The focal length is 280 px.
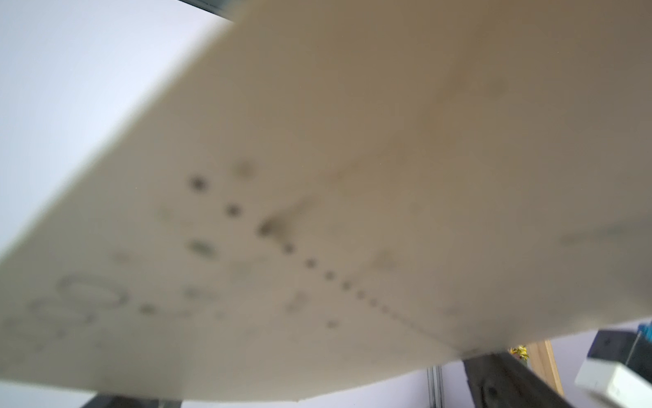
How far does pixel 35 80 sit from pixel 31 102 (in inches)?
1.38

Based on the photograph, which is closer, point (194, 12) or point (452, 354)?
point (452, 354)

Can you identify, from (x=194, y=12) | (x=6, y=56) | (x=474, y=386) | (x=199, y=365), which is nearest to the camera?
(x=199, y=365)

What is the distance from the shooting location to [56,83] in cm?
45.1

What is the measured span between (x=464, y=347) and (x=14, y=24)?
0.70m

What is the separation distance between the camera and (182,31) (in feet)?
1.84

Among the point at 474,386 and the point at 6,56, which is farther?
the point at 6,56

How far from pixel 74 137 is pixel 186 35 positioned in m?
0.28

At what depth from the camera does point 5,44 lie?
0.42 m

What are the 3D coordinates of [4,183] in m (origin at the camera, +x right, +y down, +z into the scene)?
(-0.473, -0.030, 0.414)

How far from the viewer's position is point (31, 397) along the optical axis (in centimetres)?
41.2

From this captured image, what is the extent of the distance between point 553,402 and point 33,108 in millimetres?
659

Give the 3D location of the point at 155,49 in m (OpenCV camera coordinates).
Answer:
(-0.331, -0.282, 0.530)

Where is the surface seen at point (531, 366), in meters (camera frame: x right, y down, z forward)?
(0.271, 0.198, 0.366)

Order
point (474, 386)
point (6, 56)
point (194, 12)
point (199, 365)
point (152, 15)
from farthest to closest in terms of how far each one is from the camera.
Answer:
point (194, 12), point (152, 15), point (6, 56), point (474, 386), point (199, 365)

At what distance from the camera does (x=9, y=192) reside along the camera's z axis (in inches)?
16.39

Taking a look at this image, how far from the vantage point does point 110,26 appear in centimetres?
49.4

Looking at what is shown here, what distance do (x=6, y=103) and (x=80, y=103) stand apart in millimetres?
85

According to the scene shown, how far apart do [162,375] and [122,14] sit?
0.67 metres

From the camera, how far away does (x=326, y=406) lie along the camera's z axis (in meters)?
0.66

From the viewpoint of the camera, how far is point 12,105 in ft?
1.39

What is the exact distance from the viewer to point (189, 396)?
77 mm

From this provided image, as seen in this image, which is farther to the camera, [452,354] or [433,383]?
[433,383]
